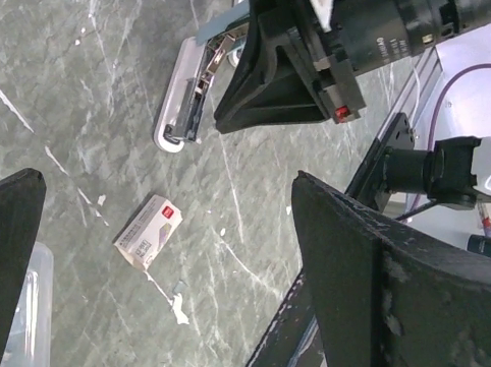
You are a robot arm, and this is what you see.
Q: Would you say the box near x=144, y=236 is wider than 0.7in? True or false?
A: true
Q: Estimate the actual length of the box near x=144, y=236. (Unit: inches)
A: 2in
